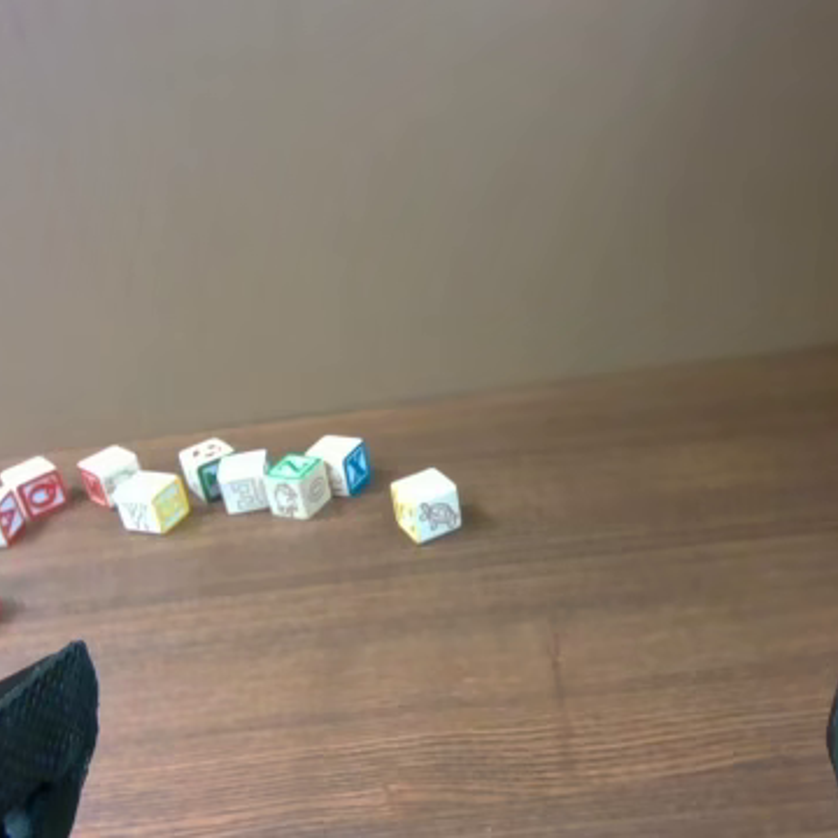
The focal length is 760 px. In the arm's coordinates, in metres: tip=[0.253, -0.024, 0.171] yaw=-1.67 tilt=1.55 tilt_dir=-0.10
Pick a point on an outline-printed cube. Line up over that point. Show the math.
Outline-printed cube: pixel (299, 492)
Spot straight below the gripper: below the image
Offset right in the image ~ -0.127 m
Offset up in the image ~ 0.343 m
Image right, in the arm's axes = (cos(yaw), sin(yaw)) = (cos(-1.67), sin(-1.67)) = (-0.099, -0.995)
Image up, in the arm's axes = (-sin(yaw), cos(yaw)) = (0.995, -0.099)
Move = offset right * image right + offset up * image up = -0.127 * (-0.099, -0.995) + 0.343 * (0.995, -0.099) = (0.354, 0.092) m
New position = tip + move = (0.253, -0.024) + (0.354, 0.092) = (0.607, 0.068) m
Length of the move = sqrt(0.354**2 + 0.092**2) = 0.366 m
Lined up before moving (within 0.02 m)? 0.366 >= 0.02, so no
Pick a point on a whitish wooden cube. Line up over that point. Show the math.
Whitish wooden cube: pixel (422, 492)
Spot straight below the gripper: below the image
Offset right in the image ~ -0.044 m
Offset up in the image ~ 0.315 m
Image right, in the arm's axes = (cos(yaw), sin(yaw)) = (cos(-1.67), sin(-1.67)) = (-0.099, -0.995)
Image up, in the arm's axes = (-sin(yaw), cos(yaw)) = (0.995, -0.099)
Move = offset right * image right + offset up * image up = -0.044 * (-0.099, -0.995) + 0.315 * (0.995, -0.099) = (0.318, 0.013) m
New position = tip + move = (0.253, -0.024) + (0.318, 0.013) = (0.571, -0.011) m
Length of the move = sqrt(0.318**2 + 0.013**2) = 0.318 m
Lined up before moving (within 0.02 m)? 0.318 >= 0.02, so no
